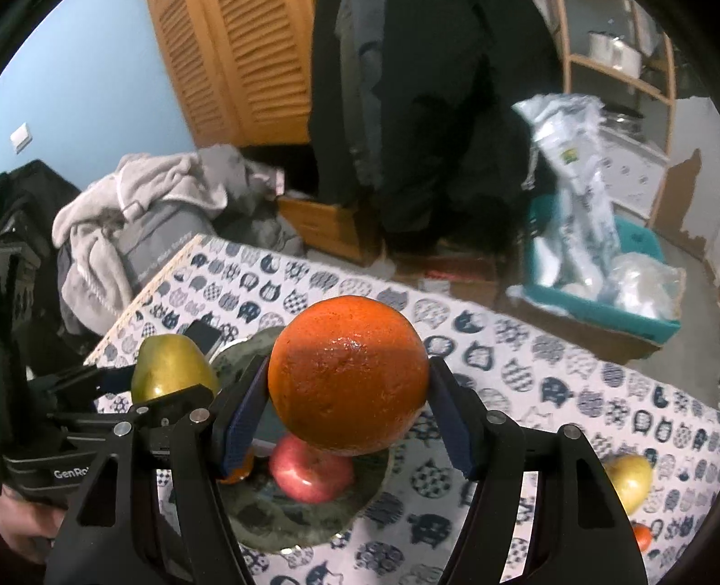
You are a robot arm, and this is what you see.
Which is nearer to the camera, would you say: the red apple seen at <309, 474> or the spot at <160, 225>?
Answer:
The red apple seen at <309, 474>
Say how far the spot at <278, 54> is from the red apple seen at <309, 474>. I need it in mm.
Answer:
786 mm
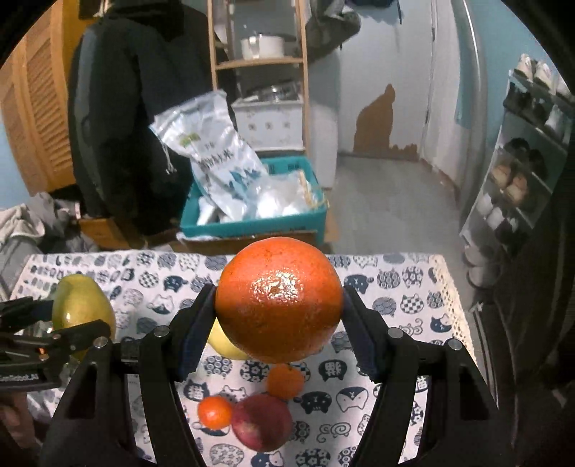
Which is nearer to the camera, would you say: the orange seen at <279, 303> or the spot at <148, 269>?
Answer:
The orange seen at <279, 303>
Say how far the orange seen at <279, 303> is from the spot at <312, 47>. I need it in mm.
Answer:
789 mm
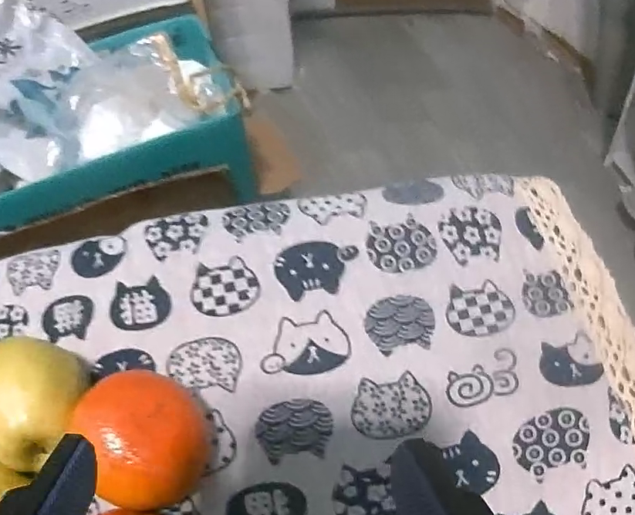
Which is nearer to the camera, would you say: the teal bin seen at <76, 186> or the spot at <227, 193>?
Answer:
The teal bin seen at <76, 186>
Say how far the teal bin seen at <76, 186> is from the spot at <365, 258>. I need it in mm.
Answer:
287 mm
